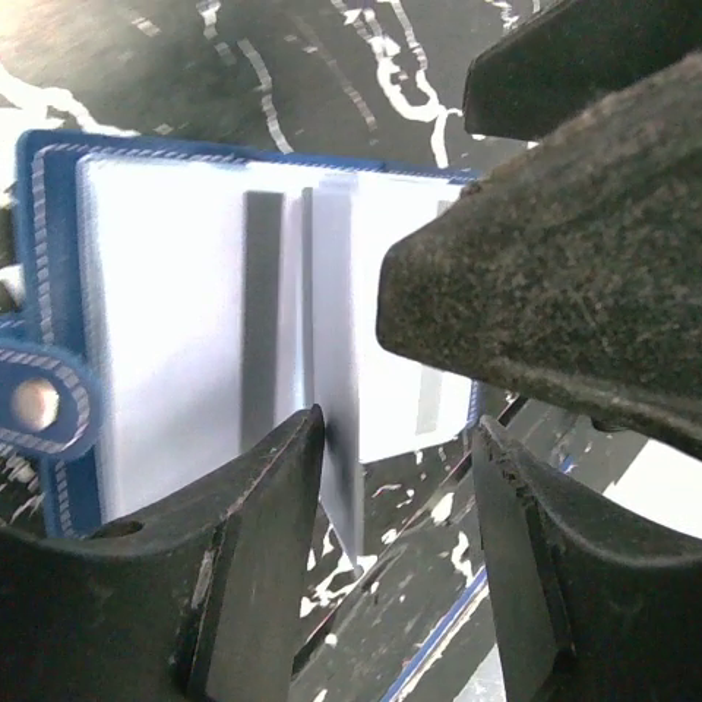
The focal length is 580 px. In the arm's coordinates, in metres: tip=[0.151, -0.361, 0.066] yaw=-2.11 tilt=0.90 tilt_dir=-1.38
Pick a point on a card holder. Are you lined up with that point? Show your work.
Card holder: at (202, 277)
Going straight down, the gripper lands at: (318, 390)
Error right in the picture ≈ -0.031 m
Error up in the picture ≈ 0.038 m
Picture right, in the arm's axes = (cos(yaw), sin(yaw)) = (cos(-2.11), sin(-2.11)) = (-0.513, -0.858)
Picture up, in the arm's axes = (-sin(yaw), cos(yaw)) = (0.858, -0.513)
Move = error right * picture right + error up * picture up = -0.031 * (-0.513, -0.858) + 0.038 * (0.858, -0.513) = (0.049, 0.007) m
Target = tip + move = (0.151, -0.361) + (0.049, 0.007) = (0.200, -0.354) m
Distance to move = sqrt(0.049^2 + 0.007^2) = 0.049 m
Lined up (within 0.02 m)? 0.049 >= 0.02, so no
